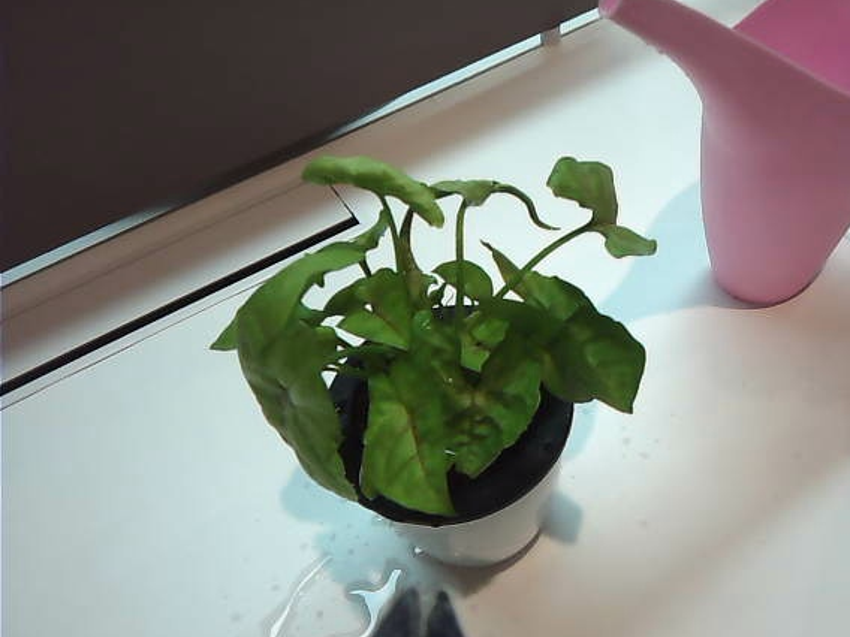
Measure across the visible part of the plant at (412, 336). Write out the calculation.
Actual size ~ 17.3 cm
Opposite edges: (219, 336), (632, 336)
Size in the image = 632 - 219 = 413 px
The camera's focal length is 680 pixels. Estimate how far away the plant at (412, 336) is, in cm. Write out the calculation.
Distance from the camera = focal length * actual size / size in the image = 680 * 17.3 / 413 = 28.5 cm
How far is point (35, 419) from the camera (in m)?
0.549
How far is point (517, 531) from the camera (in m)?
0.379
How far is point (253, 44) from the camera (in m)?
0.614
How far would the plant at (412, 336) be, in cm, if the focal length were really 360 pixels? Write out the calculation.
Distance from the camera = focal length * actual size / size in the image = 360 * 17.3 / 413 = 15.1 cm
